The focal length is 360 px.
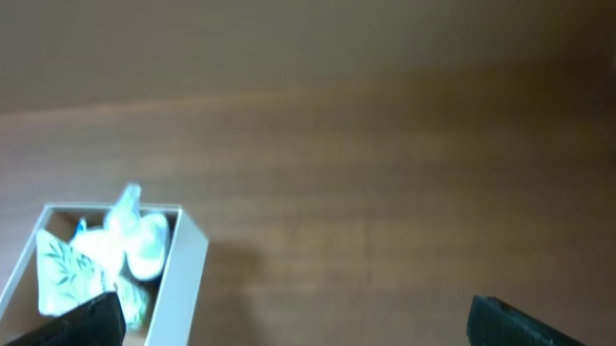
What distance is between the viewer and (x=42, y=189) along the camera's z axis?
1.953 ft

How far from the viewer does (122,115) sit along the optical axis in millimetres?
676

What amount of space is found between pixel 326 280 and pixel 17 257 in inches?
18.24

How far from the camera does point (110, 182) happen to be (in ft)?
1.941

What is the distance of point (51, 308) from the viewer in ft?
1.103

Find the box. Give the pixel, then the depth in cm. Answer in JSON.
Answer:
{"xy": [180, 303], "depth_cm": 42.6}

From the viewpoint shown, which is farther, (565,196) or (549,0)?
(549,0)

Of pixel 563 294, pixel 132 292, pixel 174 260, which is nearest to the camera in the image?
pixel 132 292

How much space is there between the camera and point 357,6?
54.8cm

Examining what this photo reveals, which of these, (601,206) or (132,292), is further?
(601,206)

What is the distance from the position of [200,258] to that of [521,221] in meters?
0.449

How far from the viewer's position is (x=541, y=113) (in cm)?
60.5

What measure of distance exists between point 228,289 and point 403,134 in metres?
0.366

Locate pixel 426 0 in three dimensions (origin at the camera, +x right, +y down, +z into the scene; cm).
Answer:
(18.0, -26.1, 54.8)

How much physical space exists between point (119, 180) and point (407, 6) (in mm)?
539

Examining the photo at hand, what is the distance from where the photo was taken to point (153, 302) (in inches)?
16.57

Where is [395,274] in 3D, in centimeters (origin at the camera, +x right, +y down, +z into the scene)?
(11.6, 13.5, 47.4)

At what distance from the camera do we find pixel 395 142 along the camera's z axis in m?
0.592
